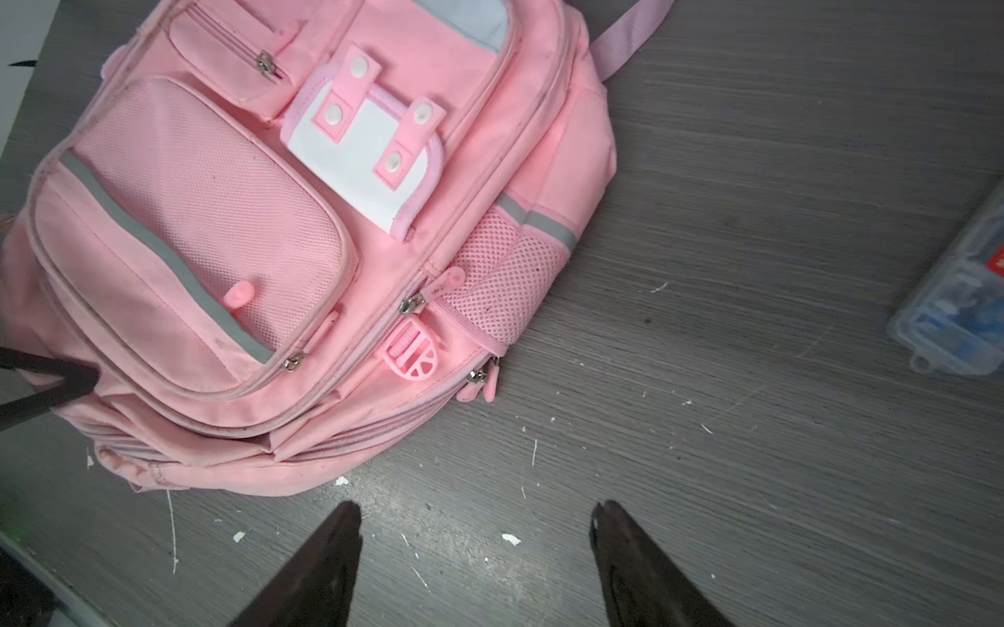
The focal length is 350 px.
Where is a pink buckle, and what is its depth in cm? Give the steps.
Location: (409, 351)
Endpoints: (393, 331), (433, 371)
Apparent span = √((433 - 393)² + (371 - 331)²) = 57 px
Real span ≈ 3.6 cm
Distance = focal length × real span / apparent span = 350 × 3.6 / 57 = 22.1 cm
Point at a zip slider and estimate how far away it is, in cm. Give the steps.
Location: (451, 279)
Endpoints: (399, 313), (463, 271)
Apparent span = √((463 - 399)² + (313 - 271)²) = 77 px
Real span ≈ 4.9 cm
Distance = focal length × real span / apparent span = 350 × 4.9 / 77 = 22.3 cm
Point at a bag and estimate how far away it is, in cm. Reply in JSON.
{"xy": [315, 194], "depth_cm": 23.4}
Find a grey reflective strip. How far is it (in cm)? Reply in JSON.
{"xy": [221, 316], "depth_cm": 23.3}
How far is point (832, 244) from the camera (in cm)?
21.9
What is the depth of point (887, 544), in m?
0.195
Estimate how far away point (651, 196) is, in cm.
24.8
